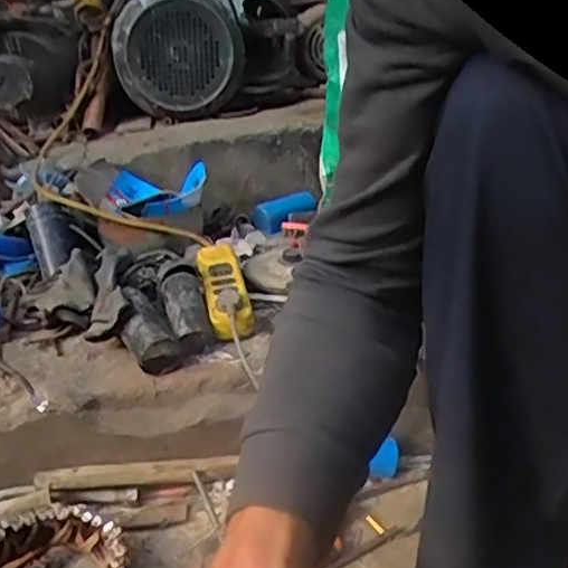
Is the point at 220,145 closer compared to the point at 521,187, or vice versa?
the point at 521,187

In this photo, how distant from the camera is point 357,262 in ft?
1.27

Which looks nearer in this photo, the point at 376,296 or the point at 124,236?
the point at 376,296

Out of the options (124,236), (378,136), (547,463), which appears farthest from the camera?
(124,236)

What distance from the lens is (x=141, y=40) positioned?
1.27 metres

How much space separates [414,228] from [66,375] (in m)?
0.58

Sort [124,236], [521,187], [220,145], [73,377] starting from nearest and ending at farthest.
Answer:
[521,187], [73,377], [124,236], [220,145]

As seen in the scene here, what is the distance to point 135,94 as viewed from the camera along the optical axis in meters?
1.30

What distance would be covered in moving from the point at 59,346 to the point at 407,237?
0.63 meters

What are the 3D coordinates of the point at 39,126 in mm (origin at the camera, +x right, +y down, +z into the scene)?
(-473, -304, 1293)

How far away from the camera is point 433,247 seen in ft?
1.15

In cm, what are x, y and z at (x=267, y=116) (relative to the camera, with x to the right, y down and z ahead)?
(-3.1, -31.4, 127.0)

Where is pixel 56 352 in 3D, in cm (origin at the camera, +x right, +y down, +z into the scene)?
(-29.5, 8.9, 86.2)

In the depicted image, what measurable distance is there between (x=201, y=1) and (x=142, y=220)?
1.688 ft

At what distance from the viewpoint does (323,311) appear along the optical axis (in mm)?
385

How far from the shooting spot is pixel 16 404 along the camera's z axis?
79.2 centimetres

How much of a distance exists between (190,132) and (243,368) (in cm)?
61.3

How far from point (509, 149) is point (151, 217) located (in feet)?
2.65

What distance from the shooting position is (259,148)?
1.25 meters

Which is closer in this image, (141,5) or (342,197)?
(342,197)

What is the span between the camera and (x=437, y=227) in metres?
0.34

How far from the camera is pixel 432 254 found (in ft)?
1.17

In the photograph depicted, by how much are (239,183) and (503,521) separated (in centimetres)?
95.8
